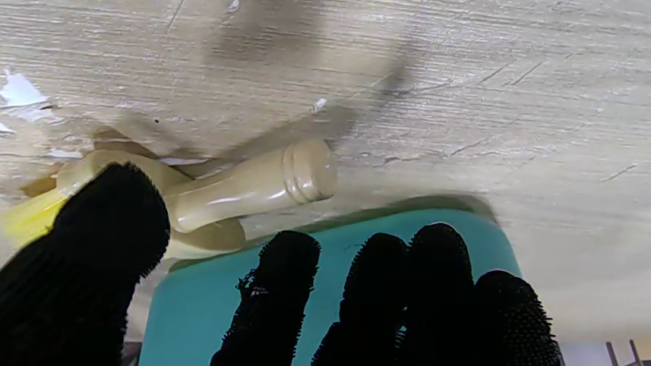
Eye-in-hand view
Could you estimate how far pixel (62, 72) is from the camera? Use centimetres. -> It's about 12 centimetres away.
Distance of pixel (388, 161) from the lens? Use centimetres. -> Around 18 centimetres.
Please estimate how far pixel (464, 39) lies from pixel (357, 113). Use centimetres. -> ~4 centimetres
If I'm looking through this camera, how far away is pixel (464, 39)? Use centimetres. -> That's 12 centimetres.
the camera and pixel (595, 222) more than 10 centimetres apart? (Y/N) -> Y
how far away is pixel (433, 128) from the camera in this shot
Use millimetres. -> Close to 159 millimetres.
